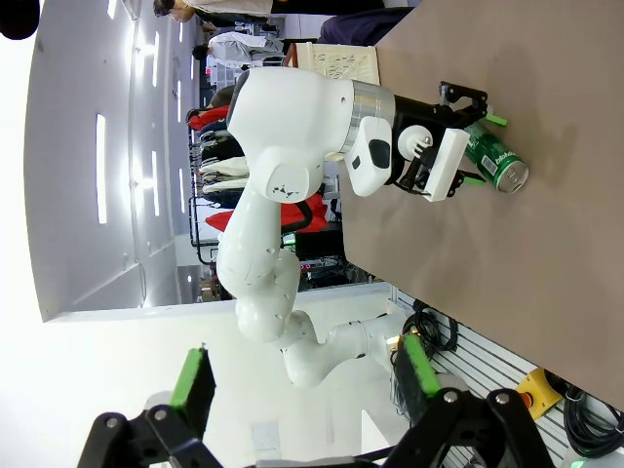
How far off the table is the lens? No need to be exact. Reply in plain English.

It's 36 cm up.

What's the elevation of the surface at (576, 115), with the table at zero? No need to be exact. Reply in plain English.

Its height is 0 cm.

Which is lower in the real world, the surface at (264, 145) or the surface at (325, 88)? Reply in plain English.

The surface at (325, 88) is lower.

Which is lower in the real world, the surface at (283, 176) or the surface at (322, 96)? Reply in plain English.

It's the surface at (322, 96).

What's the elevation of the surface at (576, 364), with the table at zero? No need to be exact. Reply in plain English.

It's 0 cm up.

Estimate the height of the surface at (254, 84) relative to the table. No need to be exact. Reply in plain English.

Its height is 33 cm.

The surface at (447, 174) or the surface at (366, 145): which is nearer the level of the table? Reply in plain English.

The surface at (447, 174) is lower.

